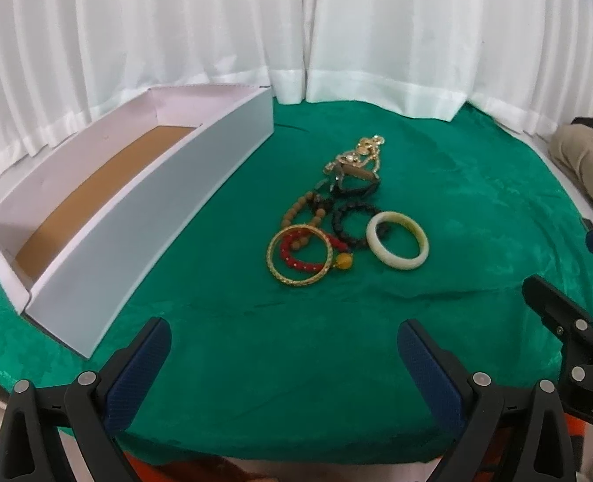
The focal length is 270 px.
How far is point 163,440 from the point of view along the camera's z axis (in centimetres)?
16.3

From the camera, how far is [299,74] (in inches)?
22.47

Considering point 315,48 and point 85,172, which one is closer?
point 85,172

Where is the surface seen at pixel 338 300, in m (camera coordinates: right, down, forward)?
(0.042, 0.058, 0.261)

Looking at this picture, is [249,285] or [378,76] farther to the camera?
[378,76]

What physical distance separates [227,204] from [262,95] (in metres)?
0.209

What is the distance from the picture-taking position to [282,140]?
0.486 meters

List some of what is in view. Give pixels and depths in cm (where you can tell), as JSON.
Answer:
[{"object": "gold bangle", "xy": [300, 255]}, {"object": "gold chain necklace", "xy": [362, 152]}, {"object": "black bead bracelet", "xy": [353, 227]}, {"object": "long white open box", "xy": [145, 216], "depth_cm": 25.4}, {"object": "white jade bangle", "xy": [397, 246]}, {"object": "green cloth", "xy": [329, 339], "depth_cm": 23.2}]

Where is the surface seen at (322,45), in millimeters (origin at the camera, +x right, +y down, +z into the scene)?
(69, -462, 520)

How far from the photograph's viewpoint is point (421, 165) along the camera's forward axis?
435 millimetres

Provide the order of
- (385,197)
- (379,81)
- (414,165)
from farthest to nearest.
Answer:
(379,81), (414,165), (385,197)

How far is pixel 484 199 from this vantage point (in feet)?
1.231

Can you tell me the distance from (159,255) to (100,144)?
12.77 inches

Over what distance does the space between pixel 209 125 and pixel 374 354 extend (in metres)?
0.325

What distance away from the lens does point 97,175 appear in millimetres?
407

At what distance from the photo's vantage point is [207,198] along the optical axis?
36.2 cm

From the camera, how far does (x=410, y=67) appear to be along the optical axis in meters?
0.520

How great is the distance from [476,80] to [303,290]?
0.833 meters
